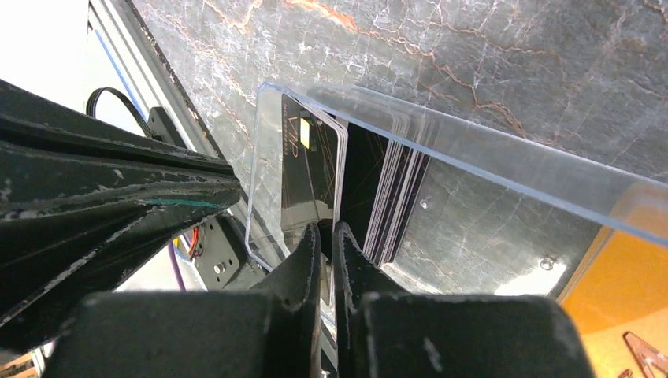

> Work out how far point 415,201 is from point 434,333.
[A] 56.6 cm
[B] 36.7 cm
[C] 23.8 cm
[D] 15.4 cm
[D] 15.4 cm
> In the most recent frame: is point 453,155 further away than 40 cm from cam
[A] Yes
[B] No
[B] No
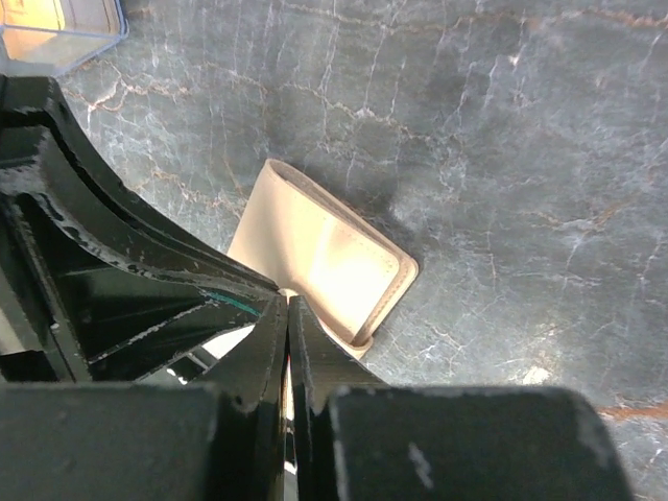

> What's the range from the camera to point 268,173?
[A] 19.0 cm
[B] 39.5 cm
[A] 19.0 cm
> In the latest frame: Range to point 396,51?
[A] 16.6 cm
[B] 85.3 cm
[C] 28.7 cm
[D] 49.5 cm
[A] 16.6 cm
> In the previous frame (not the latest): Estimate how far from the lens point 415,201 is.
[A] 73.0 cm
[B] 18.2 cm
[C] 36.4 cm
[B] 18.2 cm
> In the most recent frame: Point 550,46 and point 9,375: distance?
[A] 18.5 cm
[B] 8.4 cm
[A] 18.5 cm
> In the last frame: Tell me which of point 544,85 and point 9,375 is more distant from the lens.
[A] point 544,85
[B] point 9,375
[A] point 544,85
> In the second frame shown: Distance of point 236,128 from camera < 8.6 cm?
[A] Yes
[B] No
[B] No
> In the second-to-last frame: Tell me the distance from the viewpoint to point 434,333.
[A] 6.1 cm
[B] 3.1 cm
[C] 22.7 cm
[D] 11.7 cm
[B] 3.1 cm
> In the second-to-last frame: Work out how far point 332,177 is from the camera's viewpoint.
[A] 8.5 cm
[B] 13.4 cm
[B] 13.4 cm
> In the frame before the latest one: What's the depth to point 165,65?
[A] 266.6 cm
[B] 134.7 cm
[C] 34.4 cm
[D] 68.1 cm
[C] 34.4 cm
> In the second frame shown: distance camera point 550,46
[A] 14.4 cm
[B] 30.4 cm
[A] 14.4 cm
